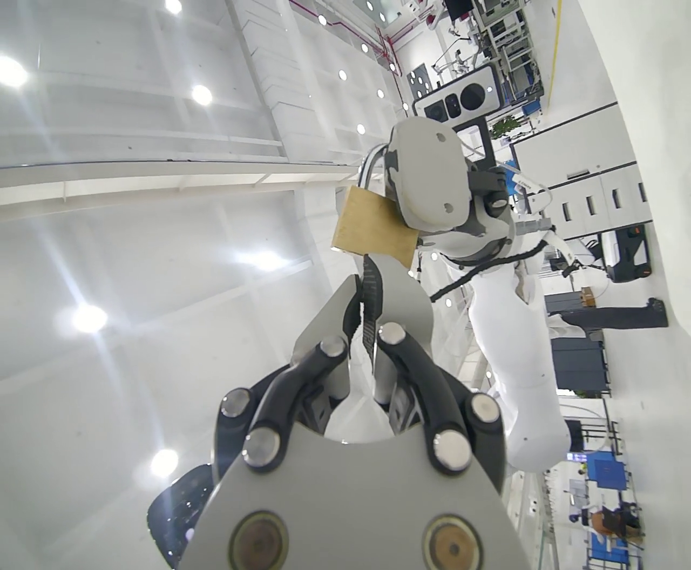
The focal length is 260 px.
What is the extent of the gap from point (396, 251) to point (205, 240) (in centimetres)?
377.6

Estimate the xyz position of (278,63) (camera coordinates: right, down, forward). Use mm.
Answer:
(-1175, -3327, 4027)

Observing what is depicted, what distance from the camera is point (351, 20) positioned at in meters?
5.529

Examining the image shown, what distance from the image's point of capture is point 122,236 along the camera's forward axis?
273.3 cm

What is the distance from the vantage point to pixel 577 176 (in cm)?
144.0

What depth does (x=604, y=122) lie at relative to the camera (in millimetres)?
1306

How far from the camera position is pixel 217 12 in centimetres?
367.5

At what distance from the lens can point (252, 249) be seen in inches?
147.95

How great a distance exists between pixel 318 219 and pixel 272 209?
76.8cm

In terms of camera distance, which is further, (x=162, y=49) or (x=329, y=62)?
(x=329, y=62)

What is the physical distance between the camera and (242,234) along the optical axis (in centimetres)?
368.6

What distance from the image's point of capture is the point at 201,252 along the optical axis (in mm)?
3301

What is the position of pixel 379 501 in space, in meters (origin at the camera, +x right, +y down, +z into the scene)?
(0.007, 0.057, 0.061)

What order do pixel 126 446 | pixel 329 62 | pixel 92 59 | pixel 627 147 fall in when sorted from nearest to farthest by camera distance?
pixel 627 147 < pixel 126 446 < pixel 92 59 < pixel 329 62

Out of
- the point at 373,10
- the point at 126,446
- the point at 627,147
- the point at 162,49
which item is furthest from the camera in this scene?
the point at 373,10

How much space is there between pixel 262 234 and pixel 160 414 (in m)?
2.578

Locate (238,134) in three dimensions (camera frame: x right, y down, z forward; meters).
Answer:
(-1.708, -2.069, 3.841)

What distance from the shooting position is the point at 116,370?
246.1 cm

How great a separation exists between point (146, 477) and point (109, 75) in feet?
15.249

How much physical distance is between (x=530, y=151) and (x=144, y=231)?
377.1 cm

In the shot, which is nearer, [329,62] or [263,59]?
[263,59]

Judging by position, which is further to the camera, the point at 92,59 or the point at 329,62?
the point at 329,62

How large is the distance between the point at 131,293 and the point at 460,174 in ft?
11.777
